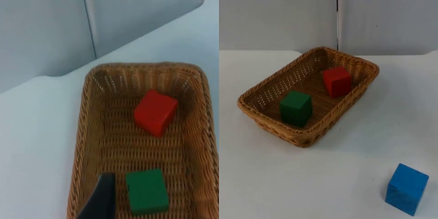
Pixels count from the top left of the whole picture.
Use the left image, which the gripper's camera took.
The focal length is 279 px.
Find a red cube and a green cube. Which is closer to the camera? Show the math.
Red cube: at (155, 113), depth ≈ 42.0 cm
Green cube: at (147, 190), depth ≈ 36.3 cm
Depths: 36.3 < 42.0
Closer: green cube
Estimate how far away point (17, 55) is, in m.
0.494
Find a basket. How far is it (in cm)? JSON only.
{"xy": [81, 137], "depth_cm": 41.0}
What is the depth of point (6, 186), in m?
0.451
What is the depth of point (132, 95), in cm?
49.9
